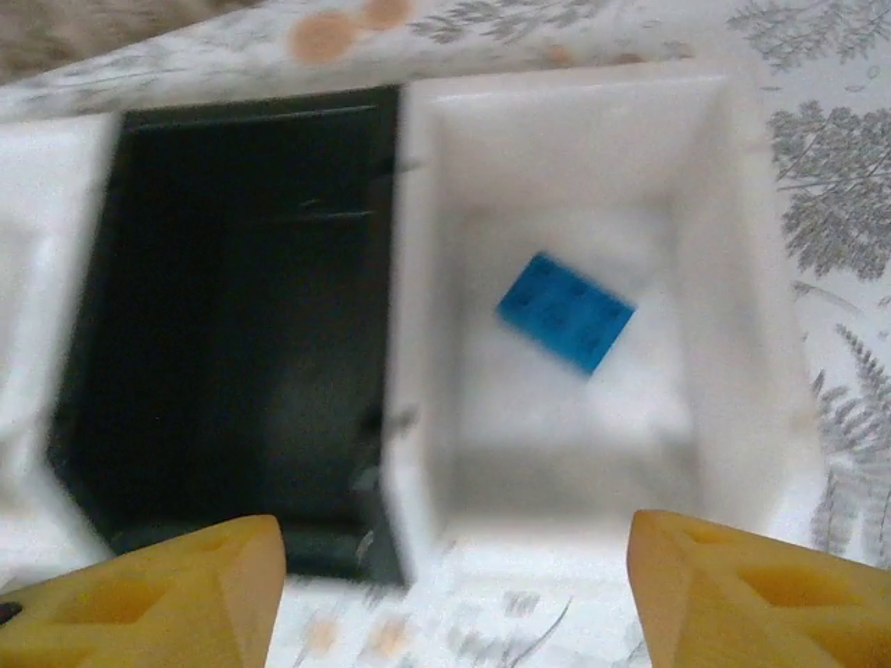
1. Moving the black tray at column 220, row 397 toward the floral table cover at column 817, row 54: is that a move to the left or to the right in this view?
right
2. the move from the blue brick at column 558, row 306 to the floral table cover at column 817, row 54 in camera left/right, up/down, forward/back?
right by 0.135 m, up by 0.125 m, forward by 0.038 m
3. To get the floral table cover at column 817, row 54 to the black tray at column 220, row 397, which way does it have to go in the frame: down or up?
down
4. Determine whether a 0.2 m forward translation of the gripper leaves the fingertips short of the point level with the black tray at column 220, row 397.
no
